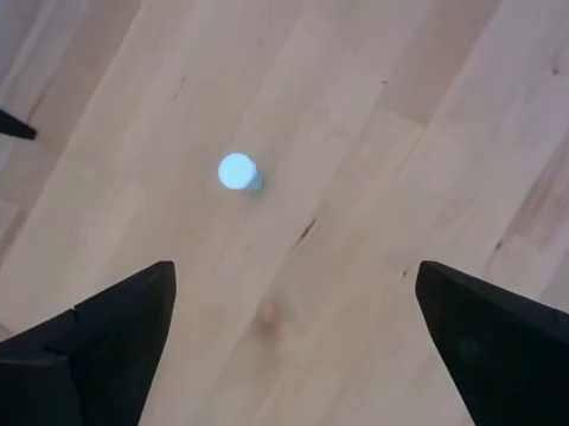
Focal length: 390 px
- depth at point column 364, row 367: 0.325 m
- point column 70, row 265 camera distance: 0.352 m
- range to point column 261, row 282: 0.335 m
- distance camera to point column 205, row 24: 0.349 m
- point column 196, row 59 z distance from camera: 0.348 m
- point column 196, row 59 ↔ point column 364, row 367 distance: 0.310 m
